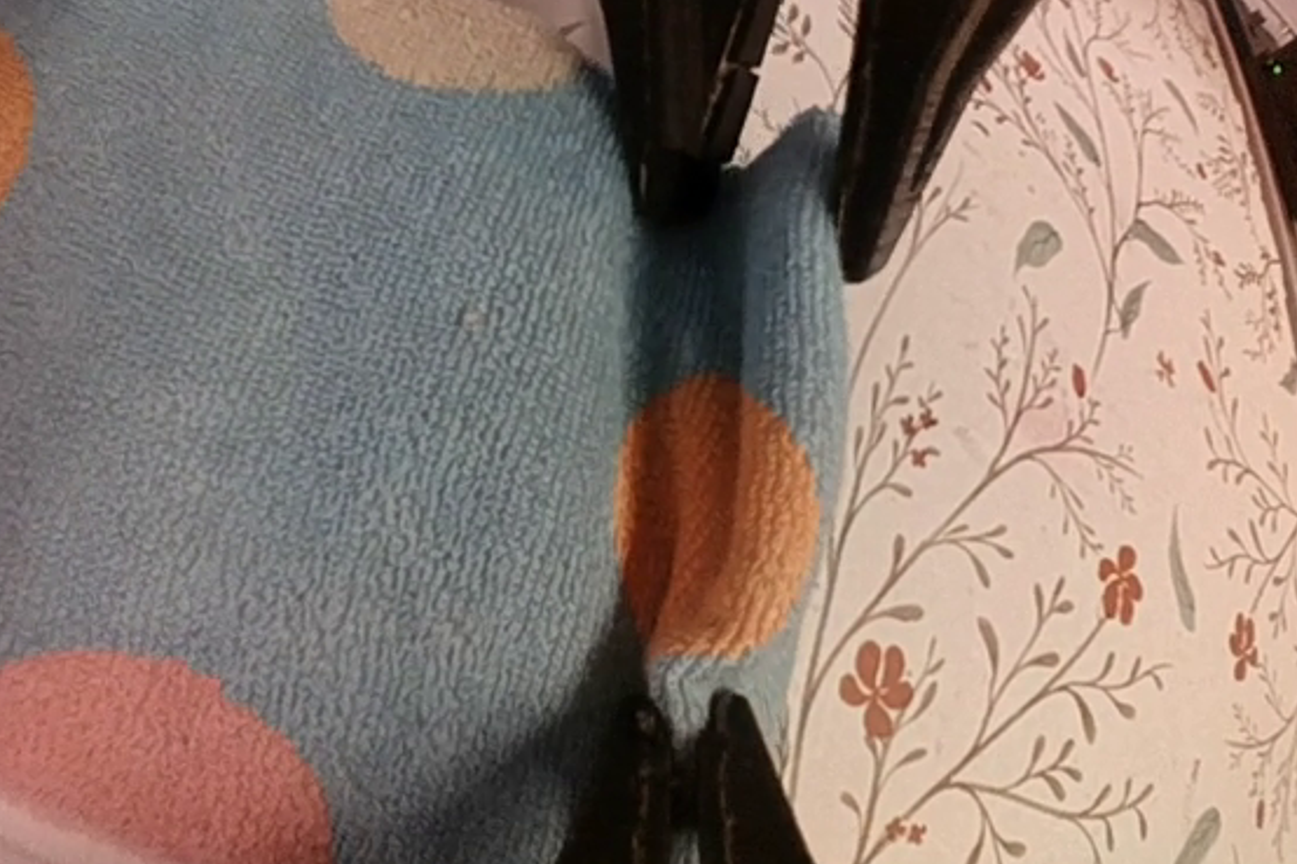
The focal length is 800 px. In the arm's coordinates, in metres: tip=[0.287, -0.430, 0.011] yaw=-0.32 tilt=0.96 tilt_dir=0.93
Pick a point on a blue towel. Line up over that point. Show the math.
Blue towel: pixel (291, 354)
Spot straight below the gripper: (684, 725)
Offset right in the picture ≈ -0.053 m
Offset up in the picture ≈ 0.039 m
Picture right, in the arm's axes = (cos(yaw), sin(yaw)) = (cos(-0.32), sin(-0.32)) = (0.949, -0.315)
Picture up, in the arm's axes = (-sin(yaw), cos(yaw)) = (0.315, 0.949)
Move = offset right * picture right + offset up * picture up = -0.053 * (0.949, -0.315) + 0.039 * (0.315, 0.949) = (-0.038, 0.054) m
Target = tip + move = (0.287, -0.430) + (-0.038, 0.054) = (0.249, -0.376) m
Length of the move = sqrt((-0.038)^2 + 0.054^2) = 0.066 m
Already lined up (within 0.02 m)? 0.066 >= 0.02, so no
